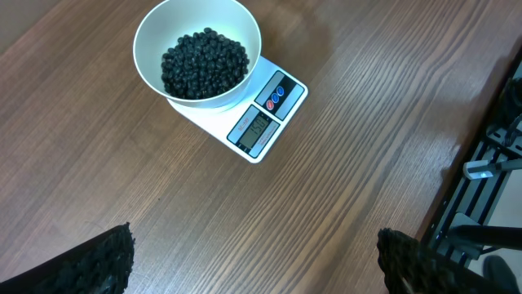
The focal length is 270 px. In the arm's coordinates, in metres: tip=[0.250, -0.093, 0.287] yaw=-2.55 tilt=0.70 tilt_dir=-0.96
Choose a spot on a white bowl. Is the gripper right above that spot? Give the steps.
White bowl: pixel (180, 17)
Spot straight below the gripper: (265, 221)
Gap right in the picture ≈ -0.127 m
Gap up in the picture ≈ 0.289 m
Picture right, in the arm's axes = (cos(yaw), sin(yaw)) = (cos(-2.55), sin(-2.55)) = (-0.830, -0.558)
Picture up, in the arm's axes = (-sin(yaw), cos(yaw)) = (0.558, -0.830)
Move = gap right × picture right + gap up × picture up = -0.127 × (-0.830, -0.558) + 0.289 × (0.558, -0.830) = (0.267, -0.169) m
New position = tip + move = (0.250, -0.093) + (0.267, -0.169) = (0.517, -0.262) m
Distance to move = √(0.267² + (-0.169)²) = 0.316 m
Lined up (within 0.02 m)? 0.316 ≥ 0.02, so no
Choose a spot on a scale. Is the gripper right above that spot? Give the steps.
Scale: pixel (247, 125)
Spot straight below the gripper: (265, 221)
Gap right in the picture ≈ -0.028 m
Gap up in the picture ≈ 0.141 m
Picture right, in the arm's axes = (cos(yaw), sin(yaw)) = (cos(-2.55), sin(-2.55)) = (-0.830, -0.558)
Picture up, in the arm's axes = (-sin(yaw), cos(yaw)) = (0.558, -0.830)
Move = gap right × picture right + gap up × picture up = -0.028 × (-0.830, -0.558) + 0.141 × (0.558, -0.830) = (0.102, -0.101) m
New position = tip + move = (0.250, -0.093) + (0.102, -0.101) = (0.352, -0.194) m
Distance to move = √(0.102² + (-0.101)²) = 0.144 m
Lined up (within 0.02 m)? 0.144 ≥ 0.02, so no
